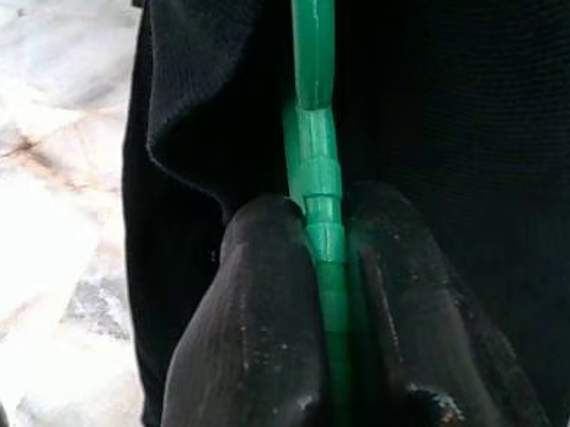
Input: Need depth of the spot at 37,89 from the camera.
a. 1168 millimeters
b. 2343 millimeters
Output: a
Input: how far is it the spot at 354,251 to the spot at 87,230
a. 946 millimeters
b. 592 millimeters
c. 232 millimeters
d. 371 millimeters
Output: a
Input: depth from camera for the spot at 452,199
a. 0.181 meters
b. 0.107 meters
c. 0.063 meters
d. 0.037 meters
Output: b
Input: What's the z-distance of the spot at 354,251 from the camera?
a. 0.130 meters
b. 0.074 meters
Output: b
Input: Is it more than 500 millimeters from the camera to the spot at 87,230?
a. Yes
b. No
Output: a
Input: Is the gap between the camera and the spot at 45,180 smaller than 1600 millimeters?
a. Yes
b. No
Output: a
